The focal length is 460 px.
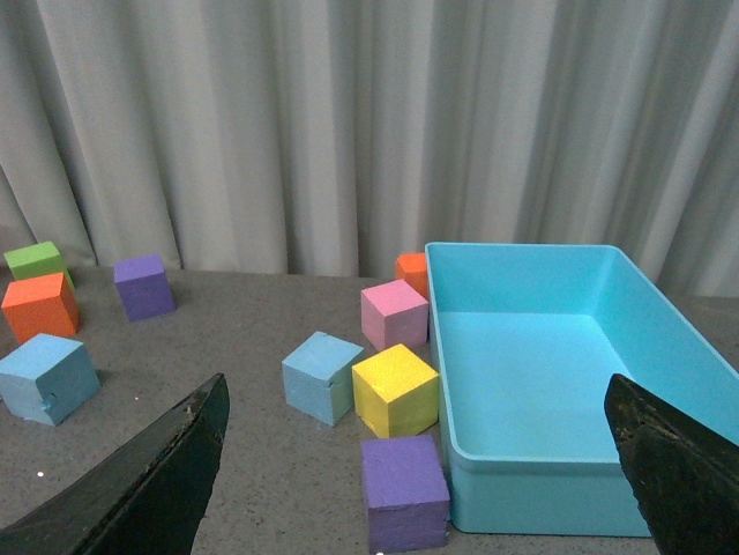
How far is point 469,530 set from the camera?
351mm

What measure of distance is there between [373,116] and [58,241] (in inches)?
20.60

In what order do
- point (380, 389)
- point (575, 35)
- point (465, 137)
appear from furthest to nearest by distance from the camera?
point (465, 137) → point (575, 35) → point (380, 389)

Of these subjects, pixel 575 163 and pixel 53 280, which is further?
pixel 575 163

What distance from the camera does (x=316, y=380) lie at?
431 millimetres

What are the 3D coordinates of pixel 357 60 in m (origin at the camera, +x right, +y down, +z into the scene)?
(-0.017, -0.290, 0.597)

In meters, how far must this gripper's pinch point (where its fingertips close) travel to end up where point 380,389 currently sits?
0.32

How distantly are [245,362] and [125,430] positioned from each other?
0.461ft

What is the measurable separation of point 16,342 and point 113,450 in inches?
10.10

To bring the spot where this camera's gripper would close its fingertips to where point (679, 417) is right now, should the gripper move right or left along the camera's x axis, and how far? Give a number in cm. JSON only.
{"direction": "right", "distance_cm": 4.8}

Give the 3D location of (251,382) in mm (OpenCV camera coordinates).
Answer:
(-132, 110, 510)

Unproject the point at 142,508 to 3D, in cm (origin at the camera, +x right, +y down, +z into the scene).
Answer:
(-3.4, 3.4, 6.8)

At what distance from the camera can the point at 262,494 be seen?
0.39 metres

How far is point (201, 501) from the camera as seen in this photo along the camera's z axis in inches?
3.43

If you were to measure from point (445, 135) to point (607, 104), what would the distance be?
0.21 metres

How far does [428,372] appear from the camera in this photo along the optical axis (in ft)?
1.40

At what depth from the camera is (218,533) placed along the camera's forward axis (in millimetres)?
358

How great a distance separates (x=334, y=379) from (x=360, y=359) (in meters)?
0.04

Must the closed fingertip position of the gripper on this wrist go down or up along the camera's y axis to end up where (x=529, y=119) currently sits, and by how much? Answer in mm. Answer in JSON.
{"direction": "up", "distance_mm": 233}

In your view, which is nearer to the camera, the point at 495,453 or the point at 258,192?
the point at 495,453

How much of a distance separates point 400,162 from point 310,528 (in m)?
0.48

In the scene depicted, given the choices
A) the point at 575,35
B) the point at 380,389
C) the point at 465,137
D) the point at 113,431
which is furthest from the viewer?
the point at 465,137

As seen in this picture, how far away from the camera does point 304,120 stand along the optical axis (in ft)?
2.03

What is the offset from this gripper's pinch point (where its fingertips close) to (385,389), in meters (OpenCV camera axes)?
(0.005, 0.072, 0.309)

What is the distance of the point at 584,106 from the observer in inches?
24.65

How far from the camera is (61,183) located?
673mm

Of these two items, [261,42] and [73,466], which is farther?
[261,42]
